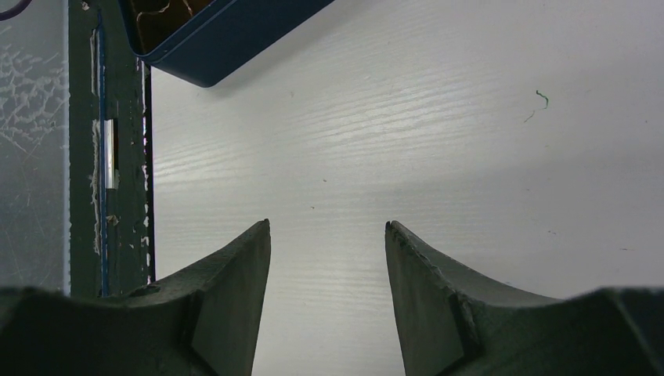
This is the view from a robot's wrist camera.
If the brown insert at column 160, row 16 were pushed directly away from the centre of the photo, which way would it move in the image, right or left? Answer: left
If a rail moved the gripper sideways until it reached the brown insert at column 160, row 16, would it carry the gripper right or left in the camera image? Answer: left
